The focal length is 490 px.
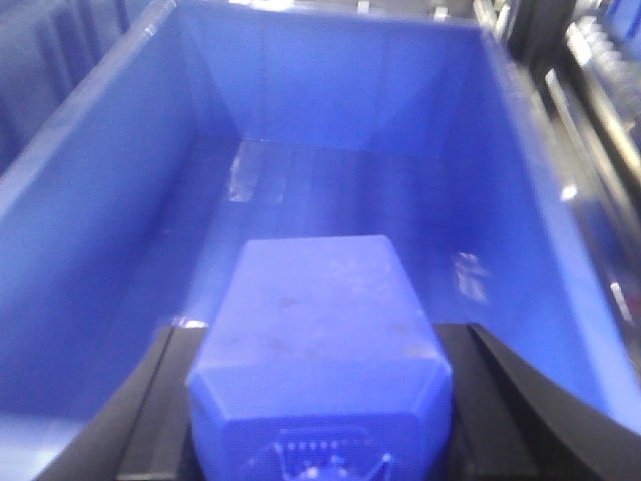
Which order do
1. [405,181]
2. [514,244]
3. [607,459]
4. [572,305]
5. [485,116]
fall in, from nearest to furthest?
1. [607,459]
2. [572,305]
3. [514,244]
4. [485,116]
5. [405,181]

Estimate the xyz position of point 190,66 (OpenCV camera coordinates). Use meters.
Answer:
(-0.142, -0.174, 0.552)

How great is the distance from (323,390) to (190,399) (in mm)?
20

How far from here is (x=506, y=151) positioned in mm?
401

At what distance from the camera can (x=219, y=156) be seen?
1.948 feet

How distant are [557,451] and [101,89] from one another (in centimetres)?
39.6

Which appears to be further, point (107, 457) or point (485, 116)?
point (485, 116)

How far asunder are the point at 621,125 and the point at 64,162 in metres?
0.673

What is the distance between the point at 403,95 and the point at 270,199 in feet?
0.612

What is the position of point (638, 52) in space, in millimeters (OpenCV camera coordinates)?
(522, -282, 820)

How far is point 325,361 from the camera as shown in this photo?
74 millimetres

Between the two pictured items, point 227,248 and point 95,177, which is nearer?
point 95,177

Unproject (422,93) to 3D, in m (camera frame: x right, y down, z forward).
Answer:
(0.113, -0.144, 0.549)

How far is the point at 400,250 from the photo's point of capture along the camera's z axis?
20.01 inches

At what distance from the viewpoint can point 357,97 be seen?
1.835 feet

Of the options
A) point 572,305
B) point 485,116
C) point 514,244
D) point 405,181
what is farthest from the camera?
point 405,181

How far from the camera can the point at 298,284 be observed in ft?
0.304

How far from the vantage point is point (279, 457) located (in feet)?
0.227

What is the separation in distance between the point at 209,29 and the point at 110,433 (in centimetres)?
51.1

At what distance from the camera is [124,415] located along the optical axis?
0.263 ft

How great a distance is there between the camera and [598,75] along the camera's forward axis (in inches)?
29.95

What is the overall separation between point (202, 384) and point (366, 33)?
1.625 feet

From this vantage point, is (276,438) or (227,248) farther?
(227,248)
